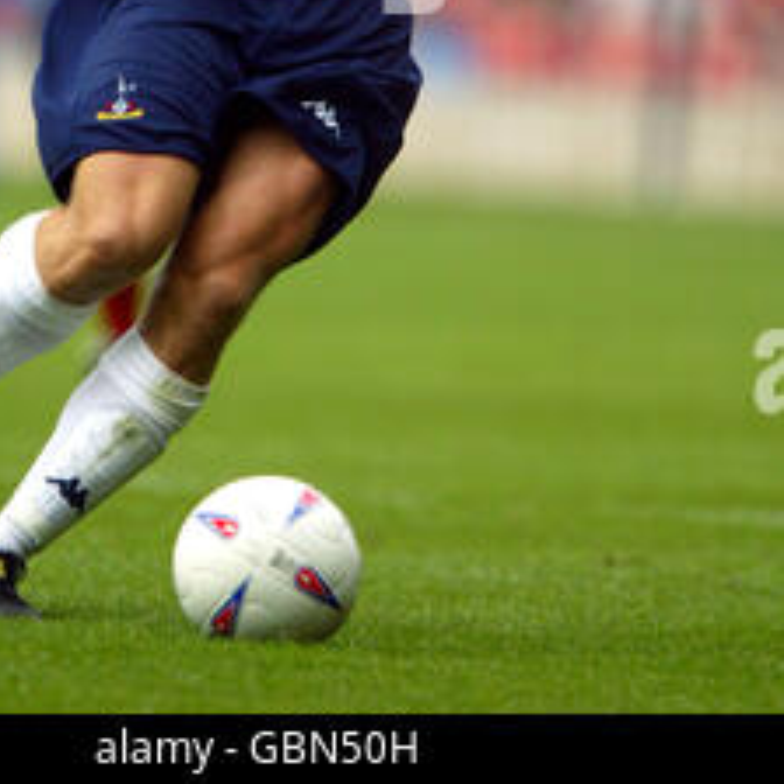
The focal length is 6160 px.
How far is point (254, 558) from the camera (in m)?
10.805
